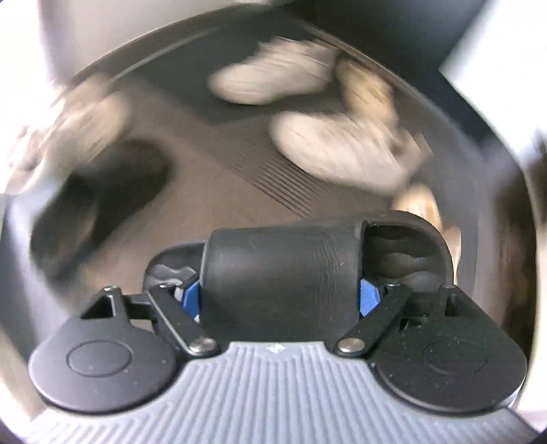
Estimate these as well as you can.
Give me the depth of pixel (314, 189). approx. 45.2 centimetres
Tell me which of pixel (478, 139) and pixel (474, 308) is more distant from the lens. pixel (478, 139)
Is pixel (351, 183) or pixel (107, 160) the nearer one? pixel (107, 160)
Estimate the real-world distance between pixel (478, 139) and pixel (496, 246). approx. 41.9 centimetres
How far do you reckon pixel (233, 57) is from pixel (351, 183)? approx. 44.8 centimetres
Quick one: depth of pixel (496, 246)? approx. 58.3 centimetres
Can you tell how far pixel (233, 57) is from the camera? approx. 57.0 centimetres
